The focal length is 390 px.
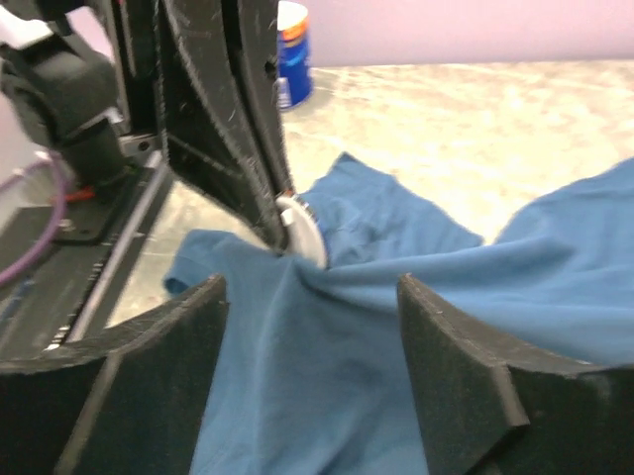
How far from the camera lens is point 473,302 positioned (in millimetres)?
293

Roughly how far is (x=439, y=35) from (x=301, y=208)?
1.723 feet

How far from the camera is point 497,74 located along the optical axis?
0.539 m

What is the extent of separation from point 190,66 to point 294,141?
32.0cm

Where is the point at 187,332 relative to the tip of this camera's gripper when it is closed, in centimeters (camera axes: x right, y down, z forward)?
(-3.3, 0.8, -4.1)

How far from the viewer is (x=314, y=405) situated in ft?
0.854

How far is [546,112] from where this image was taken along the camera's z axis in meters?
0.472

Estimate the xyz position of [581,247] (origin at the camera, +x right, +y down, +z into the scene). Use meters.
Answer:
(0.221, 0.011, 0.332)

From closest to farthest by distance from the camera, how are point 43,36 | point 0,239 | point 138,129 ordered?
point 138,129, point 43,36, point 0,239

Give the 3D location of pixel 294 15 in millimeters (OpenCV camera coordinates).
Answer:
(-36, -262, 460)

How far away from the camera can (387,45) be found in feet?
1.925

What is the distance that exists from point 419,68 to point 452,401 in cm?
56.3

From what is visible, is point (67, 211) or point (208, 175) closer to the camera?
point (208, 175)

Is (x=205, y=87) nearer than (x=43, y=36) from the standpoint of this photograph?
Yes

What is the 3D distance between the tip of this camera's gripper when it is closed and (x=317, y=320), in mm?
152

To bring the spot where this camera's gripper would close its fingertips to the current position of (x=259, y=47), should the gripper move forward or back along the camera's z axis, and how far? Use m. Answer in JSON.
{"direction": "forward", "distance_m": 0.019}

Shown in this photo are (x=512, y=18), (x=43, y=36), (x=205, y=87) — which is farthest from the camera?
(x=512, y=18)

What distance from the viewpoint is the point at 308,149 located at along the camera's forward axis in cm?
45.5

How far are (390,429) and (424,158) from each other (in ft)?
0.938

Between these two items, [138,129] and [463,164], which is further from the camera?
[463,164]

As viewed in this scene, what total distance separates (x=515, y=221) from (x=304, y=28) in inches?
12.93

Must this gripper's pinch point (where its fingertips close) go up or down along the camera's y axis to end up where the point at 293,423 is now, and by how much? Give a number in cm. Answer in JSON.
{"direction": "down", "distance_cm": 10.4}

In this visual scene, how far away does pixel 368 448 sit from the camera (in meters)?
0.243

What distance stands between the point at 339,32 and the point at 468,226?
0.382 meters

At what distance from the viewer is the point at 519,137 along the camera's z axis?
445 millimetres

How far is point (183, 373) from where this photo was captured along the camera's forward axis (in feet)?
0.347

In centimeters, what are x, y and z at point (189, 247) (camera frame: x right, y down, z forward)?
(-12.1, 1.1, 34.9)
